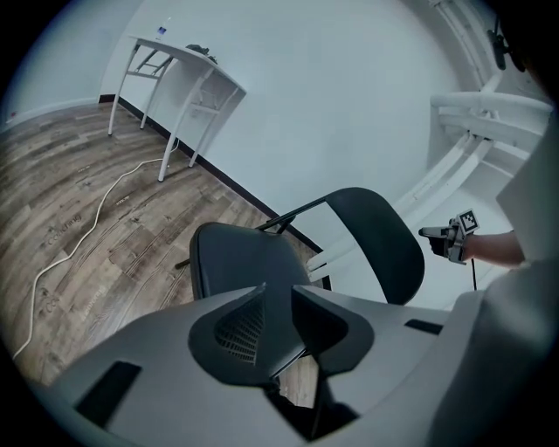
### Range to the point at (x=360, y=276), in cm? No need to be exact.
105 cm

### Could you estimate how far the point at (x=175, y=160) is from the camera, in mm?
886 mm

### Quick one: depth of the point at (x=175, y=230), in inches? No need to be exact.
24 in

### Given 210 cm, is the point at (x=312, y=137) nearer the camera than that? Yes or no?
Yes

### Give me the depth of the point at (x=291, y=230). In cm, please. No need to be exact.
144 cm

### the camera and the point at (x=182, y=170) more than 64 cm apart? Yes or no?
Yes

